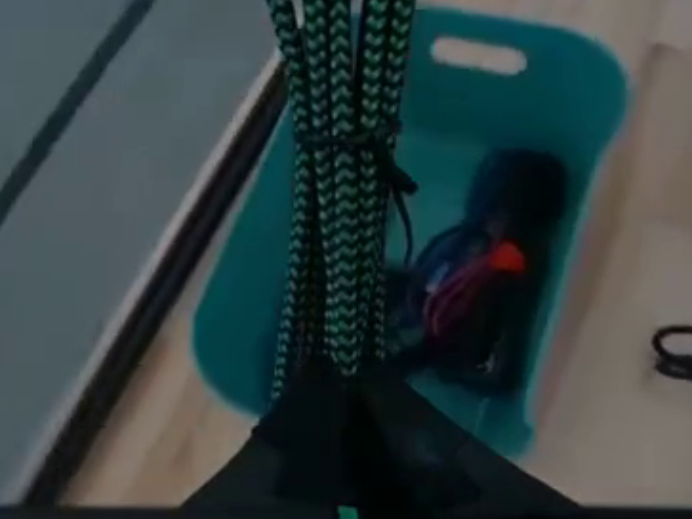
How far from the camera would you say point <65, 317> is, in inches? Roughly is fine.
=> approximately 55in
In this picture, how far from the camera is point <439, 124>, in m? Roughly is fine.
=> approximately 0.49m
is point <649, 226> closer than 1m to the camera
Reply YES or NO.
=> YES
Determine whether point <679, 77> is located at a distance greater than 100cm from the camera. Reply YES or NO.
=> NO
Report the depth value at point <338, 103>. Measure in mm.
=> approximately 101mm
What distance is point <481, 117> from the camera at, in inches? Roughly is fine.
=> approximately 18in
